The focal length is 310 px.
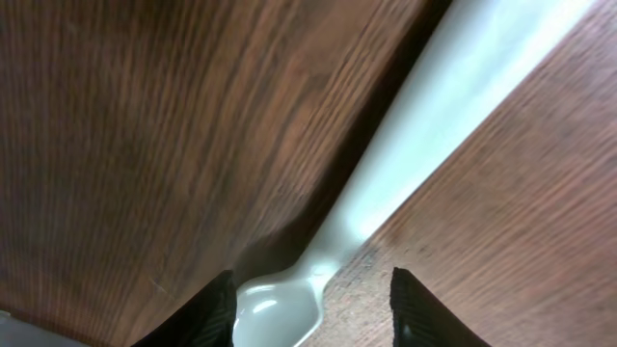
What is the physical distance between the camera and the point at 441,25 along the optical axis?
64 millimetres

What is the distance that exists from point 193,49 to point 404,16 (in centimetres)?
5.0

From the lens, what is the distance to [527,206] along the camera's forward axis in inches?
3.46

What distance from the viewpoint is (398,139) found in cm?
7.5

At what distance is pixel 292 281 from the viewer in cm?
10.8

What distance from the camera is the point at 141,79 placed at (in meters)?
0.083

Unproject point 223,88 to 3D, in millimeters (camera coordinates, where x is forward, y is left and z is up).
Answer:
(82, 22, 22)

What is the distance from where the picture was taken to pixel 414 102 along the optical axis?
0.070 meters

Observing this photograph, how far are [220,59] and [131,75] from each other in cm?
2.6

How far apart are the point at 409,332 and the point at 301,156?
0.052 meters

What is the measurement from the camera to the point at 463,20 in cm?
6.0

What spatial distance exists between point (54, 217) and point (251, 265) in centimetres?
7.6

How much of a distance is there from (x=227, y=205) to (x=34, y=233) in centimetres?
8.6

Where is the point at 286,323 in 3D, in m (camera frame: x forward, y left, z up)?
(0.119, 0.007, -0.057)

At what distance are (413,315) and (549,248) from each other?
56mm

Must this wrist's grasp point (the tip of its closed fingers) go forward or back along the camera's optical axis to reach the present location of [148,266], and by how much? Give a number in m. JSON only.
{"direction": "forward", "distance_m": 0.029}

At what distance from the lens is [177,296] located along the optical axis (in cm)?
13.2

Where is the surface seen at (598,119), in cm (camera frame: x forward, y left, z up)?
(7.3, -6.9, 1.3)

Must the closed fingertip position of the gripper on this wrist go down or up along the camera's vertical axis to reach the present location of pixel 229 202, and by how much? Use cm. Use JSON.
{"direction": "up", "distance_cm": 2.5}

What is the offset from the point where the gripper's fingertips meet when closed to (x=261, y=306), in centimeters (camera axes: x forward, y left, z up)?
(2.0, 1.6, -1.5)

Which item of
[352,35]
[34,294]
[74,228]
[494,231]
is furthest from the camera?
[34,294]

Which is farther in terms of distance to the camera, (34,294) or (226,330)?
(34,294)

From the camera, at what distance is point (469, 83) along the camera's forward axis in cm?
6.6

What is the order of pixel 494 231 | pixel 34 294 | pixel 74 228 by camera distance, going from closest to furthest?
1. pixel 494 231
2. pixel 74 228
3. pixel 34 294

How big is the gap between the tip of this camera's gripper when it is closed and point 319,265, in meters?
0.011

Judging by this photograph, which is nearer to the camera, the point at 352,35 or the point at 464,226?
the point at 352,35

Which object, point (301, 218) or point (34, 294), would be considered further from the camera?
point (34, 294)
